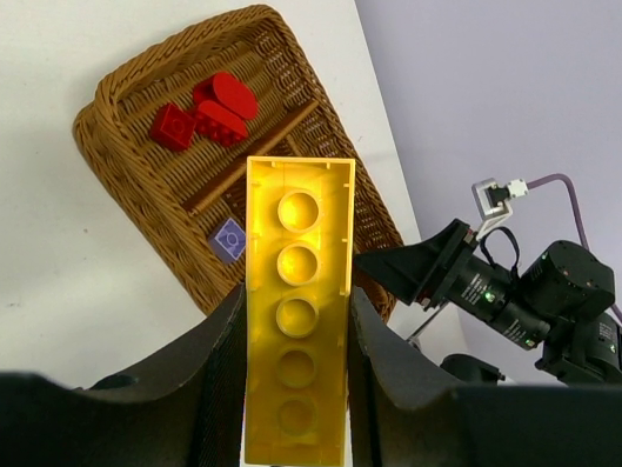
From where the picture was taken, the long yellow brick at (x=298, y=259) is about 13.8 centimetres away.
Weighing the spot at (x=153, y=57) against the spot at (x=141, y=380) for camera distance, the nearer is the spot at (x=141, y=380).
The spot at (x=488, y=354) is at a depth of 88.8 centimetres.
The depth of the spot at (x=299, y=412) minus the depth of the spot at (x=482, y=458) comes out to 10.4 centimetres.
